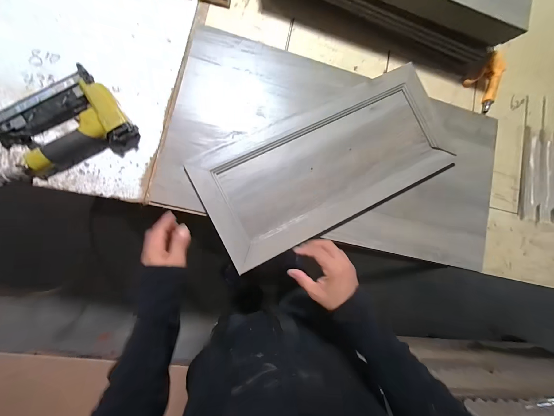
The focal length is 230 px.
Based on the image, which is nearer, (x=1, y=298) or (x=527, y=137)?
(x=527, y=137)

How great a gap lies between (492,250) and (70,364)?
1734mm

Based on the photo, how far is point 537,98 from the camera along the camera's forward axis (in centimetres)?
58.4

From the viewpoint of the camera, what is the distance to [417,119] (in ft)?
1.691

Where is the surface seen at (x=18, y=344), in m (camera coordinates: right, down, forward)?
(-1.088, 0.573, 0.981)

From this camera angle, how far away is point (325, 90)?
1.599ft

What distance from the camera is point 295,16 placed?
50.3 centimetres

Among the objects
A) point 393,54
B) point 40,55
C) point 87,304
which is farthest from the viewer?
point 87,304

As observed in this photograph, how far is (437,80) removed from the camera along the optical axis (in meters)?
0.538

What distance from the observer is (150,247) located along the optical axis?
339 mm

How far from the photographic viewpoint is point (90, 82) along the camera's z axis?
0.402m

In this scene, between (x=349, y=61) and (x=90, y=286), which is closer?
(x=349, y=61)

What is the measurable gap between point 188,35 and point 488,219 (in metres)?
0.766

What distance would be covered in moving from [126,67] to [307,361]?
1.939 feet

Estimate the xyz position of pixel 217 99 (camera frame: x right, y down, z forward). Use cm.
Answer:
(-11.8, -21.5, 46.1)

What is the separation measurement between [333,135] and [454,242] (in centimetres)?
36.5

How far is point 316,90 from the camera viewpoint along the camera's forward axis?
1.600ft

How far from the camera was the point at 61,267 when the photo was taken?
147.8 centimetres

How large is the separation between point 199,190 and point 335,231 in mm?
279

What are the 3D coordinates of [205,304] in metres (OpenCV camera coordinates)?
(-0.342, 0.464, 1.119)

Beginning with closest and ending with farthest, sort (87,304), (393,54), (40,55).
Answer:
1. (40,55)
2. (393,54)
3. (87,304)

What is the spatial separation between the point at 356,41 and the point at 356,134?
223mm

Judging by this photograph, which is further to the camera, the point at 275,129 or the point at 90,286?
the point at 90,286
